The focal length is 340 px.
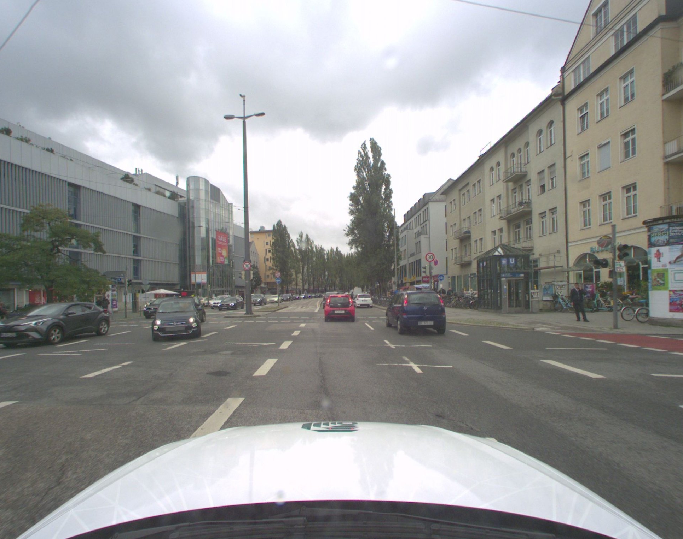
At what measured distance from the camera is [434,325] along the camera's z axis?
11683 mm

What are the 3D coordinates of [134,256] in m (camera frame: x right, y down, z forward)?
(-35.09, -2.06, 56.53)

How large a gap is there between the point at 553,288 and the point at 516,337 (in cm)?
1184

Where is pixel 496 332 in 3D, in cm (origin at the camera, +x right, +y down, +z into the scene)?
(558, 228, 1262)

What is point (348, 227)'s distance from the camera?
68522 mm

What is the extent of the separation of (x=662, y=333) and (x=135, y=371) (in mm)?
15686

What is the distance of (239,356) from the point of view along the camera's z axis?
810 cm

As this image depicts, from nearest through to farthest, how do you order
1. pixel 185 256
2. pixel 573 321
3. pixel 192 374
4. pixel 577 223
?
pixel 192 374 < pixel 573 321 < pixel 577 223 < pixel 185 256

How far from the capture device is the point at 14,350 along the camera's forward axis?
10243mm

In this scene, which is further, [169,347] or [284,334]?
[284,334]

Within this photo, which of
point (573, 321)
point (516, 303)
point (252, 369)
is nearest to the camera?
point (252, 369)

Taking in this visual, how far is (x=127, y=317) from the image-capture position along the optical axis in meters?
26.8

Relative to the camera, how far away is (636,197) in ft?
80.1

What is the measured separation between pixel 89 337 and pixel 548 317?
20777 mm

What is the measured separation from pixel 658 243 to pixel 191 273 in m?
68.0

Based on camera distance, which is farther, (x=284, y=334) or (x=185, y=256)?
(x=185, y=256)

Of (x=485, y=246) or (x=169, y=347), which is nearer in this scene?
(x=169, y=347)

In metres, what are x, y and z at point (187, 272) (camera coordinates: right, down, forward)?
(-32.85, 0.78, 71.58)

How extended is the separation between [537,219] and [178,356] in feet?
118

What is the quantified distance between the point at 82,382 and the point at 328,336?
701cm

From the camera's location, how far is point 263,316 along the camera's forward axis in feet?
71.4

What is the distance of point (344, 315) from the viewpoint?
17.5 m

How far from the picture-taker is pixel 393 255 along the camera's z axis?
64335mm
